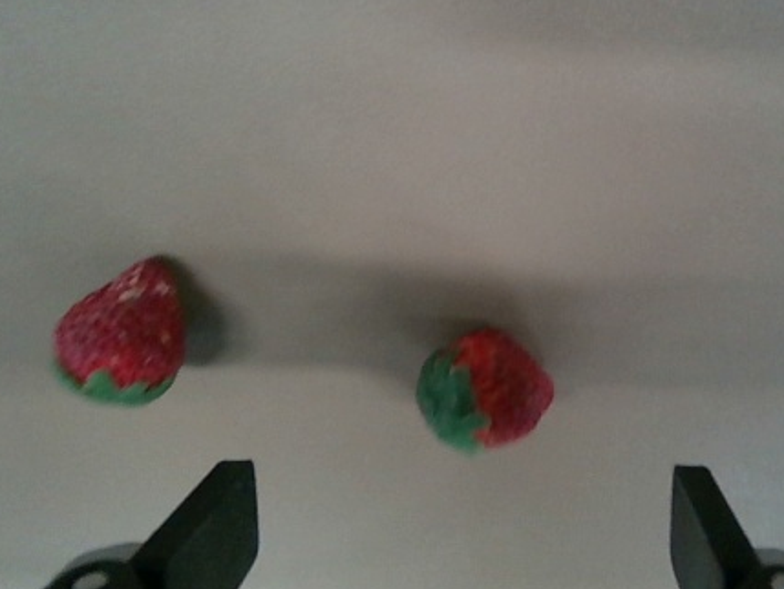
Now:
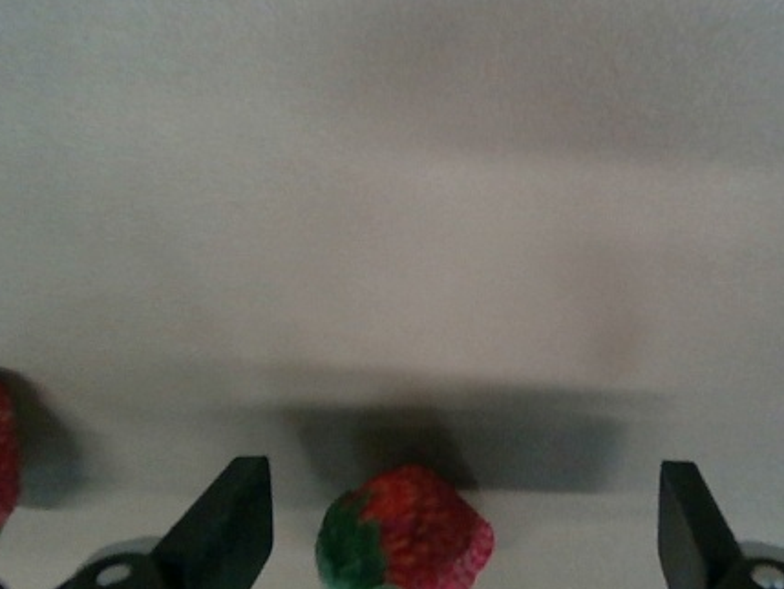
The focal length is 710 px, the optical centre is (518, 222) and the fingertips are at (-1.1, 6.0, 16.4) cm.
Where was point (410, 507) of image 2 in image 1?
[491, 357]
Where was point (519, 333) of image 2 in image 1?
[575, 221]
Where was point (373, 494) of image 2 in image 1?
[462, 349]
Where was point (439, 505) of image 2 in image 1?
[513, 358]
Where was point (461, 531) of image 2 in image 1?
[530, 378]
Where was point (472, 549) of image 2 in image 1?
[539, 393]
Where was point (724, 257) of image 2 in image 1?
[743, 154]
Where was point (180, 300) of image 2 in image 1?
[304, 198]
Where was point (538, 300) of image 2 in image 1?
[590, 193]
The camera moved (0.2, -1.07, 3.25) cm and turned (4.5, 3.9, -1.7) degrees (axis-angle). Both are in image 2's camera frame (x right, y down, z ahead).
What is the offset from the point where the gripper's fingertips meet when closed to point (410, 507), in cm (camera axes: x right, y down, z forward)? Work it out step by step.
Same point in image 1: (491, 357)
Lens distortion: small
With the camera's turn undone = (491, 357) rotated by (-4.5, -3.9, 1.7) degrees = (436, 415)
Parallax in y = 415 - 507 = -92 px
Pixels from centre = 415 - 222 = 193 px
Depth = (focal length · move down - pixels from centre · move ahead) / parallax = (710 · (-1.07) - 193 · 3.25) / (-92) = (-759.7 - 627.25) / (-92) = -1386.95 / (-92) = 15.1 cm
Right of the camera = (x - centre x) · depth / focal length = (410 - 518) · 15.1 / 710 = -2.3 cm
Down from the camera = (y - centre y) · depth / focal length = (507 - 222) · 15.1 / 710 = 6.1 cm
From the fingertips = (right, down, depth) - fingertips = (-2.3, 6.1, 15.1) - (-1.1, 6.0, 16.4) = (-1.2, 0.1, -1.3) cm
Would closing now pinch that exact spot? yes
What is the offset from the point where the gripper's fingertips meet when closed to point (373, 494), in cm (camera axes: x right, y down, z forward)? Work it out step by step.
Same point in image 1: (462, 349)
Lens distortion: small
With the camera's turn undone = (462, 349) rotated by (-4.5, -3.9, 1.7) degrees = (407, 406)
Parallax in y = 406 - 494 = -88 px
Pixels from centre = 406 - 222 = 184 px
Depth = (focal length · move down - pixels from centre · move ahead) / parallax = (710 · (-1.07) - 184 · 3.25) / (-88) = (-759.7 - 598) / (-88) = -1357.7 / (-88) = 15.4 cm
Right of the camera = (x - centre x) · depth / focal length = (373 - 518) · 15.4 / 710 = -3.1 cm
Down from the camera = (y - centre y) · depth / focal length = (494 - 222) · 15.4 / 710 = 5.9 cm
From the fingertips = (right, down, depth) - fingertips = (-3.1, 5.9, 15.4) - (-1.1, 6.0, 16.4) = (-2.0, -0.1, -1.0) cm
Would closing now pinch that exact spot? maybe
